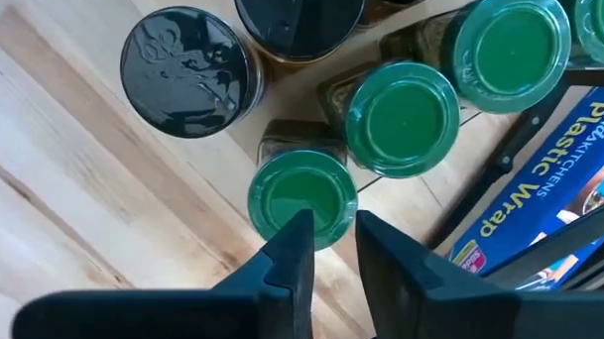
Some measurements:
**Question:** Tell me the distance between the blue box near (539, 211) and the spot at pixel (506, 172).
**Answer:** 4.3cm

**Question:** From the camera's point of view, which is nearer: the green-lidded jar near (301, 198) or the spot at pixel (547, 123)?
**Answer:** The green-lidded jar near (301, 198)

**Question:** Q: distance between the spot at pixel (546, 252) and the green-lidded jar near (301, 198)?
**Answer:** 14.2cm

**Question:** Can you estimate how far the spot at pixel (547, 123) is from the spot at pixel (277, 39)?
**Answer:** 28.2cm

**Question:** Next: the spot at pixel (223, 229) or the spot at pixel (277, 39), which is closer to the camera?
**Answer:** The spot at pixel (277, 39)

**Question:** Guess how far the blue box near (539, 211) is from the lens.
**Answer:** 25.3cm

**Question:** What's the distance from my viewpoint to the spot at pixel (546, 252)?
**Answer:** 16.9cm

